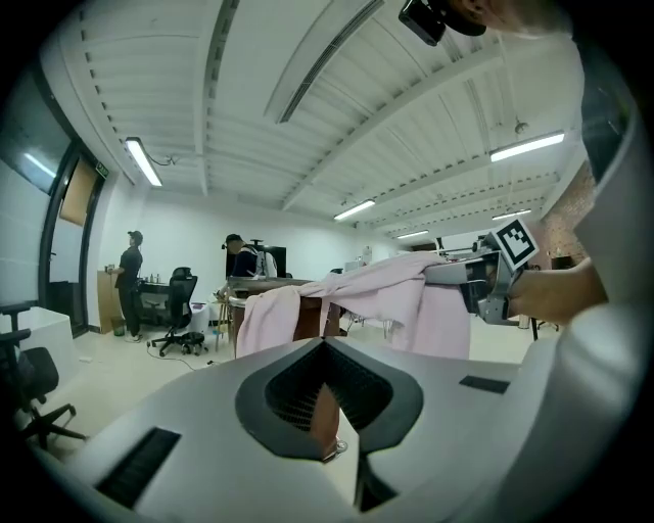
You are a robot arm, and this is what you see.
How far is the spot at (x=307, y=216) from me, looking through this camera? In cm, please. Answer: 421.8 centimetres.
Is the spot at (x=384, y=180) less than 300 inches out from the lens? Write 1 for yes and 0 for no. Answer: 1
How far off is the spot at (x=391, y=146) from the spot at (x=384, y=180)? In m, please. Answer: 0.928 metres.
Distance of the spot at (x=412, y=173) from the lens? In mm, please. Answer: 2487 millimetres.
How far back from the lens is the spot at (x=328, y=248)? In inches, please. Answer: 178.8 inches.
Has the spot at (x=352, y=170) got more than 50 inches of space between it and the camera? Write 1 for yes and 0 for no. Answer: 1
